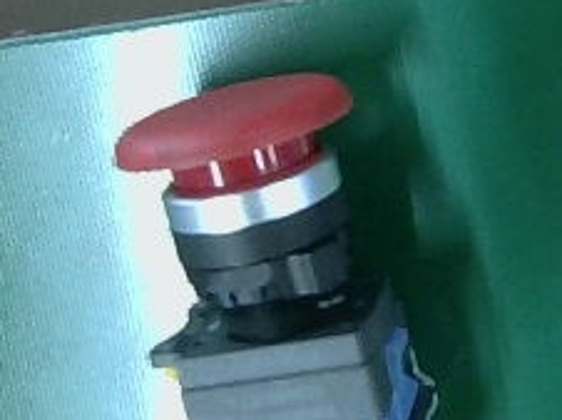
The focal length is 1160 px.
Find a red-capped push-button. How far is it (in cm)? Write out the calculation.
Position in the image: (237, 137)
Edges: (119, 167), (349, 110)
Span in pixels = √((349 − 119)² + (167 − 110)²) = 237 px
True span ≈ 3.8 cm
Distance = focal length × true span ÷ span in pixels = 1160 × 3.8 ÷ 237 = 18.6 cm
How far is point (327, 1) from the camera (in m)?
0.203
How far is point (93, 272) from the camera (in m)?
0.218
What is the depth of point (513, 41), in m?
0.200
